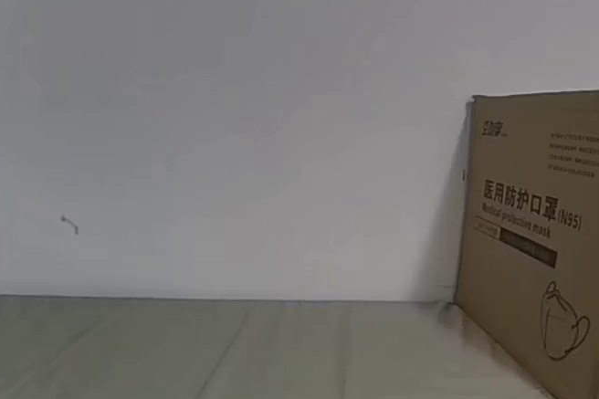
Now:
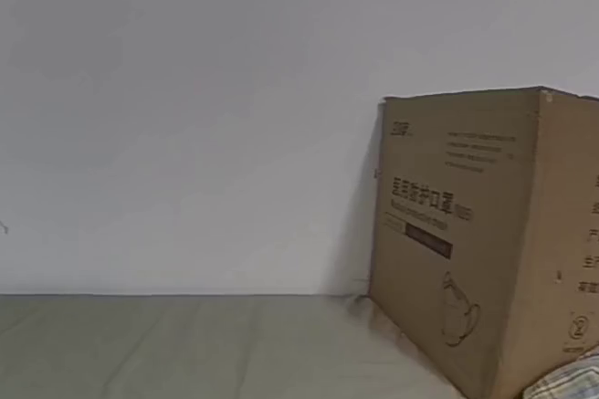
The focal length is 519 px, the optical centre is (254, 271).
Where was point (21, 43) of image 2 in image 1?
[94, 34]
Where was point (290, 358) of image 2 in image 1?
[387, 371]
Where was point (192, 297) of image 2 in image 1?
[273, 302]
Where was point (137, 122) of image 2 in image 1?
[218, 118]
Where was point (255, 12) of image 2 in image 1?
[341, 4]
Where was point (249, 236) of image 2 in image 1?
[334, 240]
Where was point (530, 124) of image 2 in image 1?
out of view
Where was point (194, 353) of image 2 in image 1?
[286, 364]
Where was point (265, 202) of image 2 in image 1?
[351, 204]
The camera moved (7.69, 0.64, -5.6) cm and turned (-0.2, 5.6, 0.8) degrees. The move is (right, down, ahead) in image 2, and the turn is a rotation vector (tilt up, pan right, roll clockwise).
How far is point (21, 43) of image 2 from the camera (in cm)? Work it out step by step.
Match in image 1: (94, 34)
Lens distortion: too large to triangulate
Depth by eye ~ 104.4 cm
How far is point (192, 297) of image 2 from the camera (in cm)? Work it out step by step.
Match in image 1: (273, 302)
Lens distortion: small
With the camera's turn undone = (273, 302) rotated by (0.2, -5.6, -0.8) degrees = (223, 300)
Parallax in x = 223 - 192 = 31 px
Pixels from centre = 223 - 254 = -31 px
Depth = (focal length * move right - pixels from centre * move ahead) / parallax = (519 * 7.69 - (-31) * (-5.6)) / 31 = (3991.11 - 173.6) / 31 = 3817.51 / 31 = 123.1 cm
